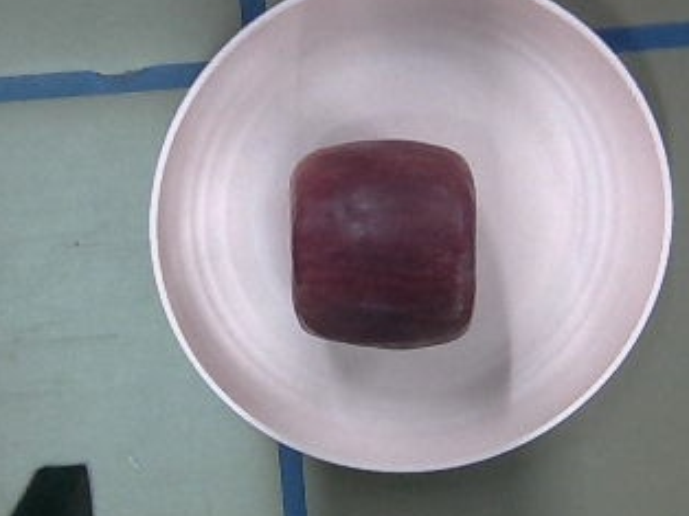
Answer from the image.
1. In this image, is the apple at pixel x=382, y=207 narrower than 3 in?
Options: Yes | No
Yes
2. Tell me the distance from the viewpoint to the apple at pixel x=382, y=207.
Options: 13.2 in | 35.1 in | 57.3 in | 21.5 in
13.2 in
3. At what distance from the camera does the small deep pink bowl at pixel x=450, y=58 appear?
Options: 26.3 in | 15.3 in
15.3 in
